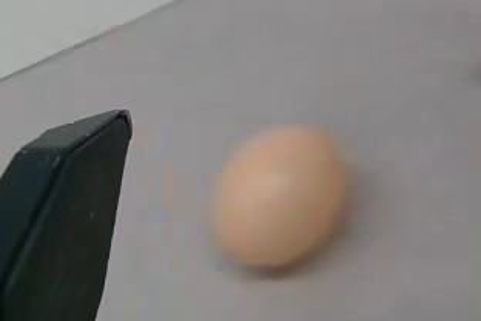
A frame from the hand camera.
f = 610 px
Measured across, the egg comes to 4.3 centimetres.
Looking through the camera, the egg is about 17.9 centimetres away.
